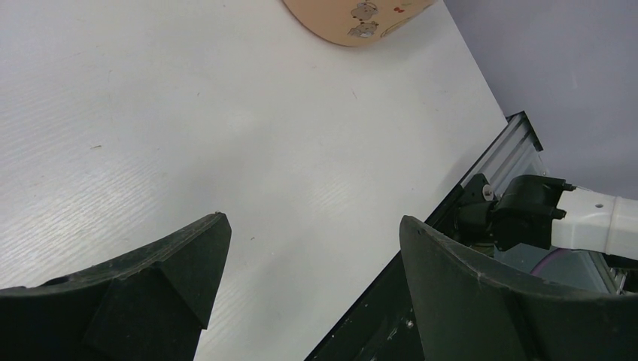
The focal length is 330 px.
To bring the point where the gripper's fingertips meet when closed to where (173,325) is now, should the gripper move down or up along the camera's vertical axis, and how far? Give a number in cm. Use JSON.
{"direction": "down", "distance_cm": 2.5}

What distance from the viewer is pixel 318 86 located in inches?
16.71

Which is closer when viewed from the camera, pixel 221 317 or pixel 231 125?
pixel 221 317

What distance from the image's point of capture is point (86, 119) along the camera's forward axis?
29.3cm

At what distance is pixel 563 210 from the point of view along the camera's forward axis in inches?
14.91

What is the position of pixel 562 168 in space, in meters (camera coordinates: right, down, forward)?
(0.504, -0.034, 0.681)

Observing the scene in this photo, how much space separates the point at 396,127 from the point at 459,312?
1.397 feet

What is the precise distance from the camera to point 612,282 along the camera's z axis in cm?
77.1

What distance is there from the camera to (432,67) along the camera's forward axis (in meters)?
0.545

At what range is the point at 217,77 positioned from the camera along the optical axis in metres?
0.359

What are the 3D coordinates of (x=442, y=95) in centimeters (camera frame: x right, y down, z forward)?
(20.1, -14.9, 54.8)

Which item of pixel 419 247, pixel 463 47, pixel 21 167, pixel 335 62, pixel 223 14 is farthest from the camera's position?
pixel 463 47

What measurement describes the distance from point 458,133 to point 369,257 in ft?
0.924

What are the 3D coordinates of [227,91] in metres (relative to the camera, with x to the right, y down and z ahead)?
(-0.107, -0.104, 0.363)

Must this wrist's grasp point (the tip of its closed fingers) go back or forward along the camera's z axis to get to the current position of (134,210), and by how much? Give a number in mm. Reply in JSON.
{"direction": "forward", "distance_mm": 152}

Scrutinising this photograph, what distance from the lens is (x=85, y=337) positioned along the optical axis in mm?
62

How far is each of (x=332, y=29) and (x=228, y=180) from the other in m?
0.225

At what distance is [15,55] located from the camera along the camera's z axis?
0.274 meters

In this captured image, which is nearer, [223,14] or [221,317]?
[221,317]

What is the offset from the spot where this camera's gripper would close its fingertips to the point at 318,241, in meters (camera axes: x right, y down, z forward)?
(-0.001, 0.051, 0.243)

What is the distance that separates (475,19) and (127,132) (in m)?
0.636

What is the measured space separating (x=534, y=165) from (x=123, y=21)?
0.729 metres

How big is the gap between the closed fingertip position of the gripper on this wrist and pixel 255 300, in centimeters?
23.3

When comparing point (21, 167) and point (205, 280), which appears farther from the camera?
point (21, 167)

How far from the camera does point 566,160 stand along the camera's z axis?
669 mm

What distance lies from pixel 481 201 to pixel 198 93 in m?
0.453

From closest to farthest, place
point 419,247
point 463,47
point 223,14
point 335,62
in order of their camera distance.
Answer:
point 419,247, point 223,14, point 335,62, point 463,47
